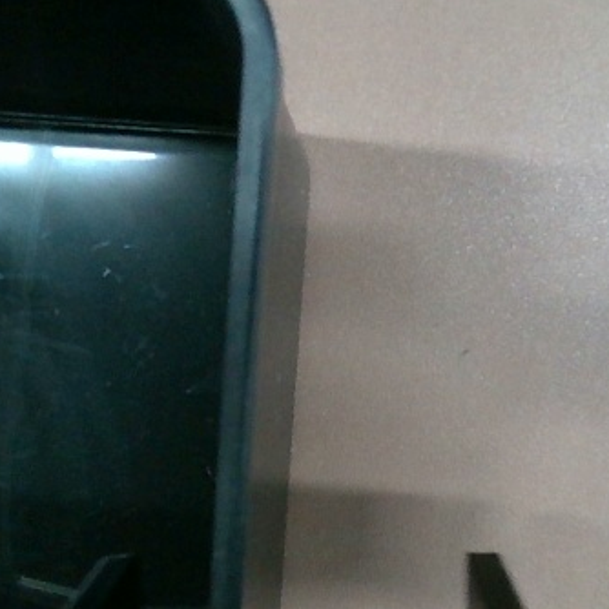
**What offset, measured in the gripper's frame, separates the fingertips from the black tray at [239, 336] (centimeters)? Positive means left and down and forward.**
(0, -7, -7)

